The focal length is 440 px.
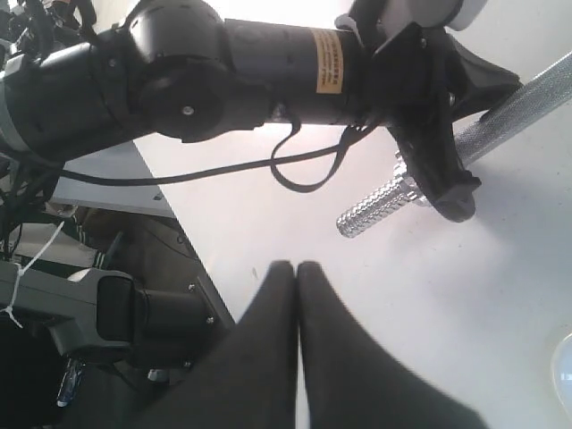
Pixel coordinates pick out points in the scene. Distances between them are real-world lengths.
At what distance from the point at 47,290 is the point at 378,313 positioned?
1.042 feet

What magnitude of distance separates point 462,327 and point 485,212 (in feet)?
0.302

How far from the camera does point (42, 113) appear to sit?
241 millimetres

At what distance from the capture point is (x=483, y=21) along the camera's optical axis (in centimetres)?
41.2

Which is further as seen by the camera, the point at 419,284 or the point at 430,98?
the point at 419,284

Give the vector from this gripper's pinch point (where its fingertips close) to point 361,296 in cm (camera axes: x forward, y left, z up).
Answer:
(29.8, -7.4, -6.5)

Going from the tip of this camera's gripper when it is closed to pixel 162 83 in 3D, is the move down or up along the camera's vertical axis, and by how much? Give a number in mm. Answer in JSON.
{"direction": "up", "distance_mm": 90}

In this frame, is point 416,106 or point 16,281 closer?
point 416,106

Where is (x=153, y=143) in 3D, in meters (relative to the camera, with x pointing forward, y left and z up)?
(0.925, 0.275, 0.107)

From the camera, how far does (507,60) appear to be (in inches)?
15.00

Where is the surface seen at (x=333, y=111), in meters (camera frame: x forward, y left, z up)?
(0.277, -0.031, 0.052)

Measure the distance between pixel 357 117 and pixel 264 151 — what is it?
33.6 centimetres

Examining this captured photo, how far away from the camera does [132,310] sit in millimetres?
542

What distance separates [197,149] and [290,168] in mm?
267

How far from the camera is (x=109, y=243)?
9.498ft

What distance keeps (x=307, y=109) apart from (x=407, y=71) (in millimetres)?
62

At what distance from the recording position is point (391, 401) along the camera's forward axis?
6.5cm

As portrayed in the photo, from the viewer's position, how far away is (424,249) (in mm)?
385

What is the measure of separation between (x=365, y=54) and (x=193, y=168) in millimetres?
531

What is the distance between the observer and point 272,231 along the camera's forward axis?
545 mm

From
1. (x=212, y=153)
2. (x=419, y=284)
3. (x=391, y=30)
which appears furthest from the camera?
(x=212, y=153)

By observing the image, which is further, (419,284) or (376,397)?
(419,284)

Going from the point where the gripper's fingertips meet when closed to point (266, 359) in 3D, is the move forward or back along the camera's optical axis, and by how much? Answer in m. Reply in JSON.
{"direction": "back", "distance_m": 0.042}

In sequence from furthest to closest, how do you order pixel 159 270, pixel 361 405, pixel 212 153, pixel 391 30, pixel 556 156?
pixel 159 270 > pixel 212 153 > pixel 556 156 > pixel 391 30 > pixel 361 405

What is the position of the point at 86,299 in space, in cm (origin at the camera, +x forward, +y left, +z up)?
(47.3, 21.1, -11.2)

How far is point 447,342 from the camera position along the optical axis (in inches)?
13.64

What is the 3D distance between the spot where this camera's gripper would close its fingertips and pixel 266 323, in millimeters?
30
